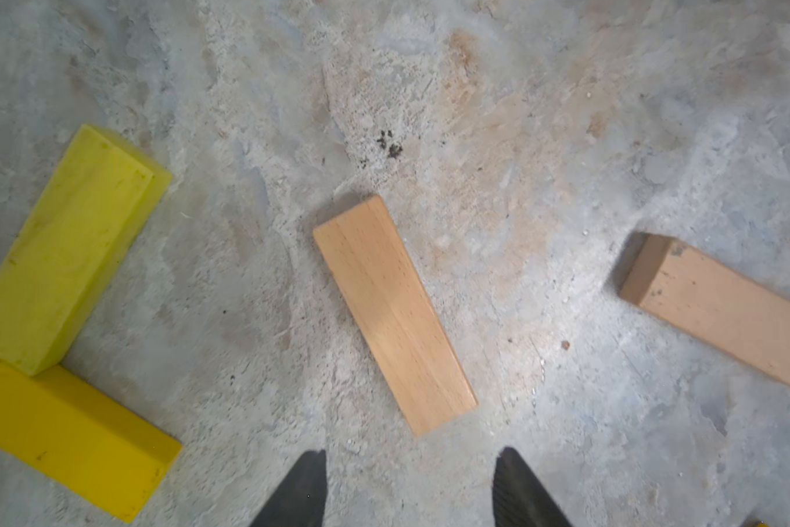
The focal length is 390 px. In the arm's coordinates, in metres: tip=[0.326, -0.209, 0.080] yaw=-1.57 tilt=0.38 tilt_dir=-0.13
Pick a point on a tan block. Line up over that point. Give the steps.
Tan block: at (394, 316)
Going straight down, the gripper lands at: (404, 368)
Error right in the picture ≈ -0.004 m
Error up in the picture ≈ 0.019 m
Picture right, in the arm's axes = (cos(yaw), sin(yaw)) = (cos(-1.57), sin(-1.57)) = (0.001, -1.000)
Picture up, in the arm's axes = (-sin(yaw), cos(yaw)) = (1.000, 0.001)
Move = error right * picture right + error up * picture up = -0.004 * (0.001, -1.000) + 0.019 * (1.000, 0.001) = (0.019, 0.004) m
New position = tip + move = (0.326, -0.209) + (0.019, 0.004) = (0.345, -0.205) m
Length of the move = sqrt(0.019^2 + 0.004^2) = 0.019 m
Lined up before moving (within 0.02 m)? 0.019 < 0.02, so yes
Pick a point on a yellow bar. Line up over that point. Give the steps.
Yellow bar: at (62, 248)
Going straight down, the gripper lands at: (404, 368)
Error right in the picture ≈ -0.120 m
Error up in the picture ≈ 0.044 m
Picture right, in the arm's axes = (cos(yaw), sin(yaw)) = (cos(-1.57), sin(-1.57)) = (0.001, -1.000)
Picture up, in the arm's axes = (-sin(yaw), cos(yaw)) = (1.000, 0.001)
Move = error right * picture right + error up * picture up = -0.120 * (0.001, -1.000) + 0.044 * (1.000, 0.001) = (0.044, 0.120) m
New position = tip + move = (0.326, -0.209) + (0.044, 0.120) = (0.370, -0.089) m
Length of the move = sqrt(0.044^2 + 0.120^2) = 0.128 m
Lined up before moving (within 0.02 m)? 0.128 >= 0.02, so no
